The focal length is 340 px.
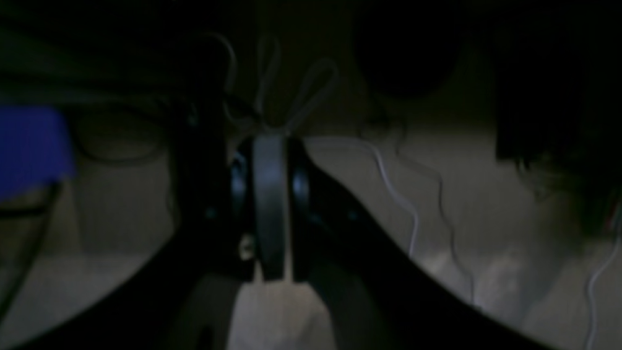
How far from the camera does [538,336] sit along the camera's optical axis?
3.502 feet

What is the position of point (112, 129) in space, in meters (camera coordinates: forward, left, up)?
(0.784, 0.480, 0.111)

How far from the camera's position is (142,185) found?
0.82 metres

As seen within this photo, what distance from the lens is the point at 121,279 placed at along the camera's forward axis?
2.858 ft

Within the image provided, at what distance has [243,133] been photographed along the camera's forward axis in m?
0.80

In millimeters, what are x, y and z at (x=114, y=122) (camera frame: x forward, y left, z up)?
(782, 474, 125)

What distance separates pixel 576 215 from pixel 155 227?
1142 millimetres

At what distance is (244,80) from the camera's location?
2.543ft

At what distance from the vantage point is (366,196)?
0.89m

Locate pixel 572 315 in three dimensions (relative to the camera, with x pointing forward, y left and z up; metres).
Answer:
(1.066, -0.784, -0.422)

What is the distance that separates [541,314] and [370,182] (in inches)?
27.11

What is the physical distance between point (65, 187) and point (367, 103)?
775 millimetres

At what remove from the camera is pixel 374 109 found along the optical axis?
0.83 meters

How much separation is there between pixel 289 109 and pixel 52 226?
679mm

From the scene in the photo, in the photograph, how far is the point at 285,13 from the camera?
0.76 meters

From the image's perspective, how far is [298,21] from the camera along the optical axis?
2.507ft

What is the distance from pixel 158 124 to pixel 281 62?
1.080 feet

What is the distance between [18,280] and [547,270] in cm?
147.2
